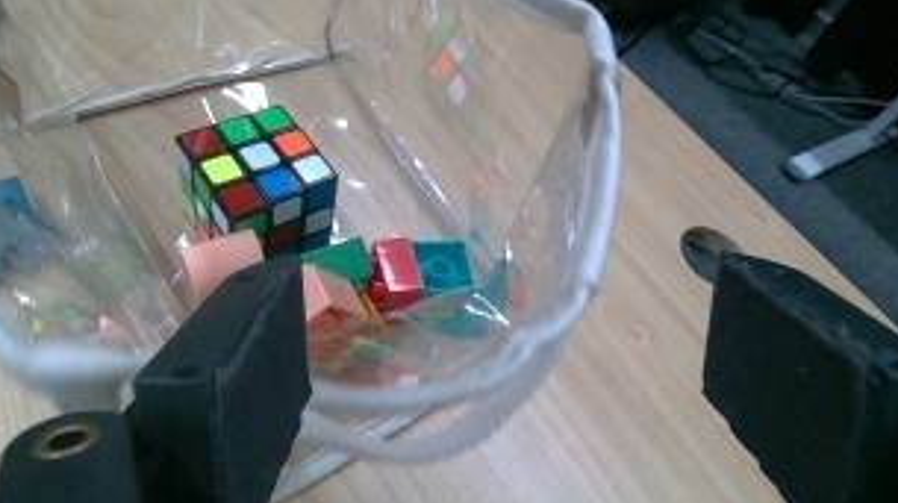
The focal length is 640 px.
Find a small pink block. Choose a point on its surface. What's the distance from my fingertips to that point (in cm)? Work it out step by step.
Where the fingertips would meet: at (503, 287), depth ≈ 11.2 cm
Small pink block: at (225, 254), depth ≈ 27.6 cm
Forward = object depth - fingertip depth = 27.6 - 11.2 = 16.4 cm
Right of the fingertips ≈ -10.7 cm
Down from the fingertips ≈ -0.5 cm
Straight-line distance = √(forward² + right² + down²) = √(16.4² + (-10.7)² + (-0.5)²) = 19.6 cm
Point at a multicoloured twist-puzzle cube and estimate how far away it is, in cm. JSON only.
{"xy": [257, 175], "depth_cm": 29.1}
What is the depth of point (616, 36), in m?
1.76
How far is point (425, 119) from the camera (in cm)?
42.8
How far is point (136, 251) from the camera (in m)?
0.32
